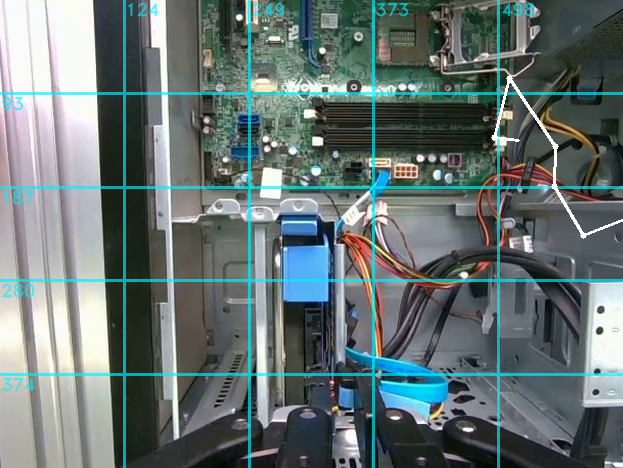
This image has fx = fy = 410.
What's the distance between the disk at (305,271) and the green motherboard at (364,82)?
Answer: about 20.0 cm
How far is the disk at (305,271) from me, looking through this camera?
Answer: about 19.1 cm
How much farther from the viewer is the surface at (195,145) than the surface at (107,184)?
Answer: about 14.5 cm
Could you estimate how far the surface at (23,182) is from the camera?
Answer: about 34.1 cm
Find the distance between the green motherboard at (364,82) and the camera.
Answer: about 32.6 cm
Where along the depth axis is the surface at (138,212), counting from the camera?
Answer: about 17.1 cm
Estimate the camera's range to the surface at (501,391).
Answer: about 30.3 cm
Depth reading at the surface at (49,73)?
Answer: about 33.5 cm
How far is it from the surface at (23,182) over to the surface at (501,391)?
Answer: about 42.5 cm
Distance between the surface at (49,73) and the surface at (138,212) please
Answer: about 25.1 cm
